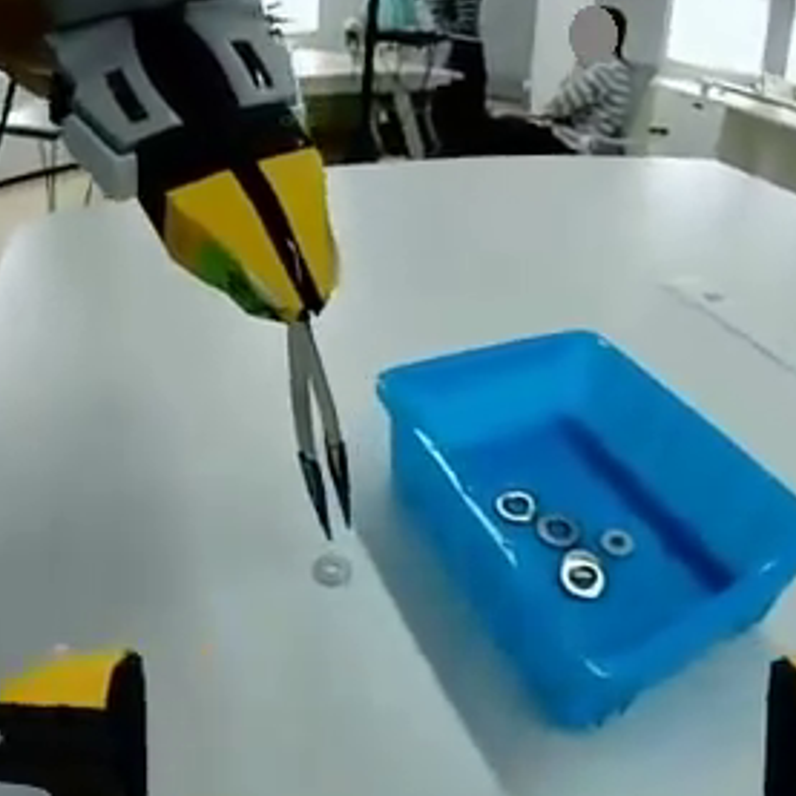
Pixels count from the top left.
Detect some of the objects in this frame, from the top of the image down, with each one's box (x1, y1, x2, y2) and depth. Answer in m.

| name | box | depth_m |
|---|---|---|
| white cabinet | [644, 86, 727, 158] | 3.002 |
| metal washer | [537, 514, 580, 549] | 0.261 |
| metal washer | [557, 549, 606, 601] | 0.240 |
| metal washer | [313, 552, 353, 589] | 0.238 |

